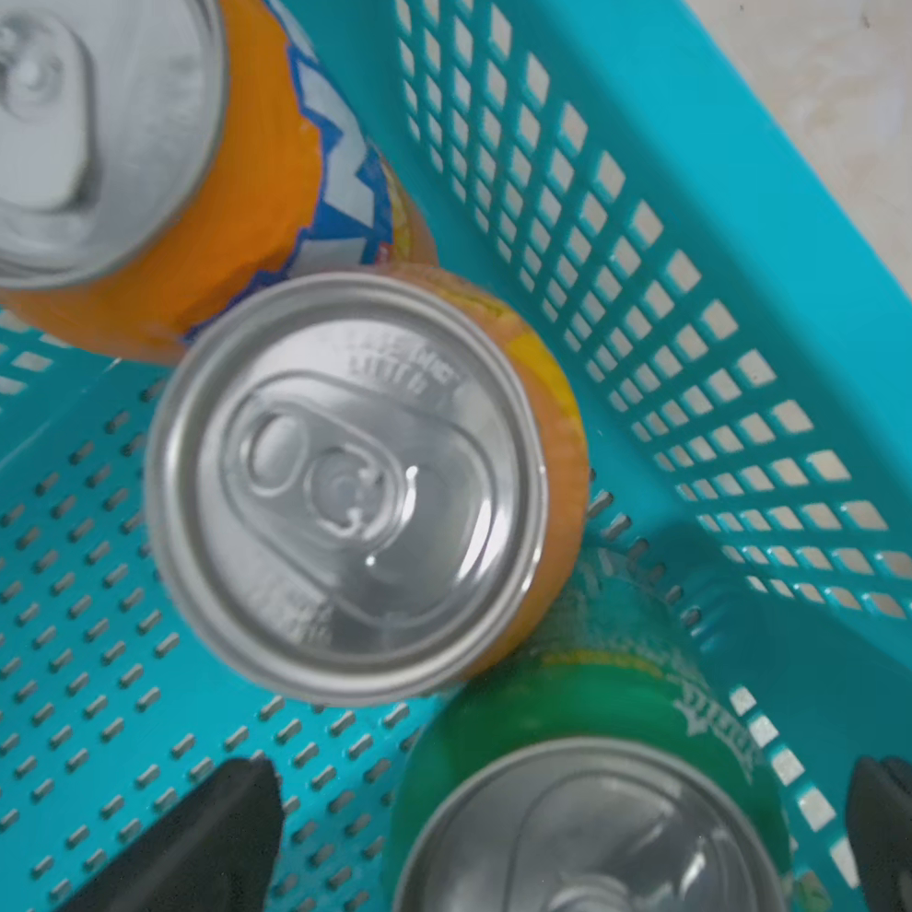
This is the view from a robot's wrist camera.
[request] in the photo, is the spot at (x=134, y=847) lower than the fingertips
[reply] Yep.
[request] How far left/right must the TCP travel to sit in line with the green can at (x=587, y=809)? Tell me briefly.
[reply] Looks like 5 mm to the right.
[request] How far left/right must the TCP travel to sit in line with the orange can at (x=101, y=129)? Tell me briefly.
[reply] Looks like 57 mm to the left.
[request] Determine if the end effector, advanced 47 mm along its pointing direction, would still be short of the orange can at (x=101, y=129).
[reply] Nope.
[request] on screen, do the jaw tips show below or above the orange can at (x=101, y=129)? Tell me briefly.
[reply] In the frame, the jaw tips are below the orange can at (x=101, y=129).
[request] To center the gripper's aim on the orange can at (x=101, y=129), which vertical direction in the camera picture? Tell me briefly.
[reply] Direction: up.
